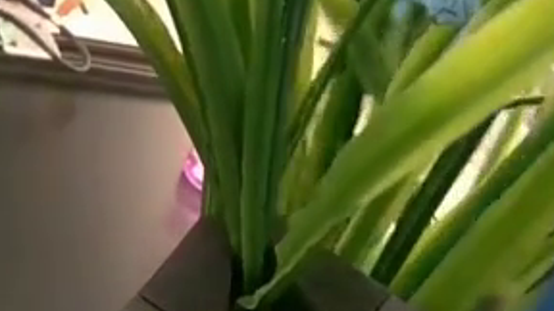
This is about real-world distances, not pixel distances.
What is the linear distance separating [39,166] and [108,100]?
0.15 metres

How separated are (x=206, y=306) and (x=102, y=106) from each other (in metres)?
0.52

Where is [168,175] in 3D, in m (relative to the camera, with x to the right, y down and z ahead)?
(-0.089, 0.016, 0.504)

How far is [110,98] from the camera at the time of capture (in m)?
0.58

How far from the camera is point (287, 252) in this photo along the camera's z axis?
90mm

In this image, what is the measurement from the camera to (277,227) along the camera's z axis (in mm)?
95

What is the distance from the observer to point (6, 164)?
42.6 centimetres

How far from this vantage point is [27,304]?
1.072 ft

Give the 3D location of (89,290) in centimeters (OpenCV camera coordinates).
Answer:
(-10.9, 7.9, 35.5)

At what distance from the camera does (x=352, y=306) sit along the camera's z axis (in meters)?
0.07

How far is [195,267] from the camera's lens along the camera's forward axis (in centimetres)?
8.3

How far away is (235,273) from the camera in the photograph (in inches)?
3.68

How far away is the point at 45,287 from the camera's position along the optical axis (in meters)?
0.34

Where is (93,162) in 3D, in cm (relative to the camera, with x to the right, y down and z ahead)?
(-14.4, 0.5, 47.6)

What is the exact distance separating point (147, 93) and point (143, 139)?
0.295ft
